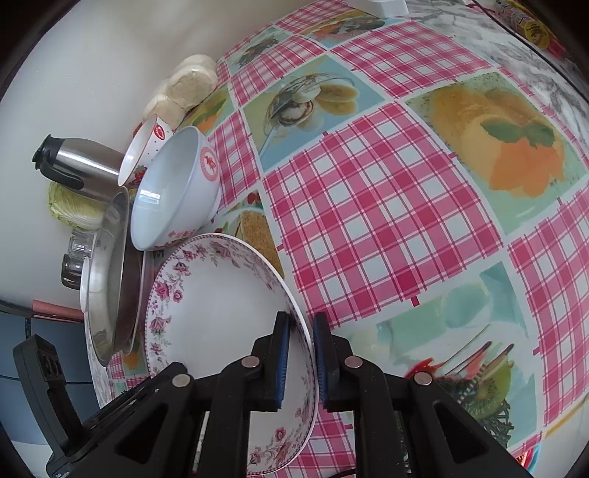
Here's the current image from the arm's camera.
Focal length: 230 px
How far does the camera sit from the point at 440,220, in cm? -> 10.5
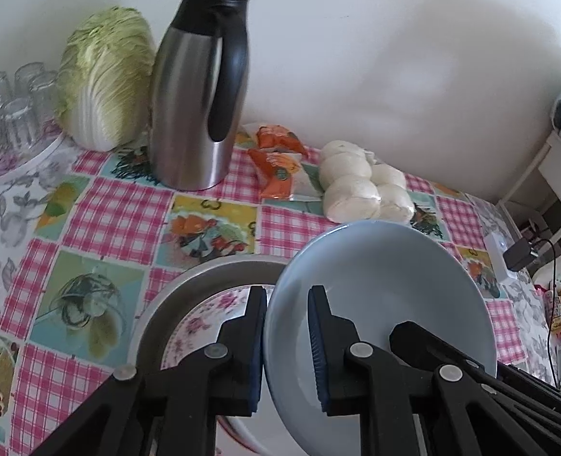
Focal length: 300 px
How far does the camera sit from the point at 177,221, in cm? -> 35.7
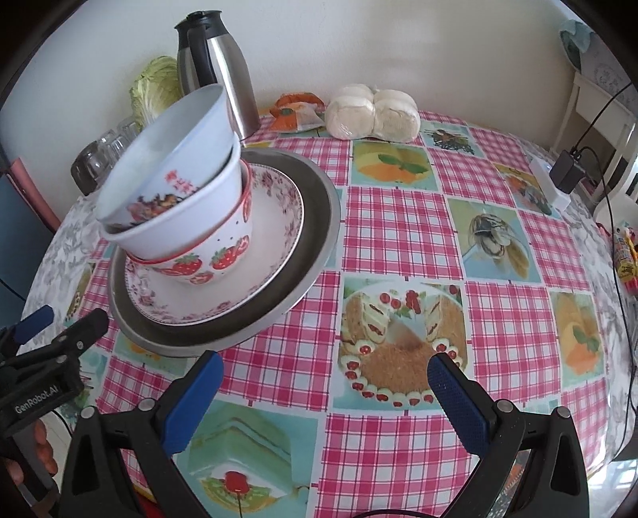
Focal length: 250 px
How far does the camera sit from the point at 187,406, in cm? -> 6.8
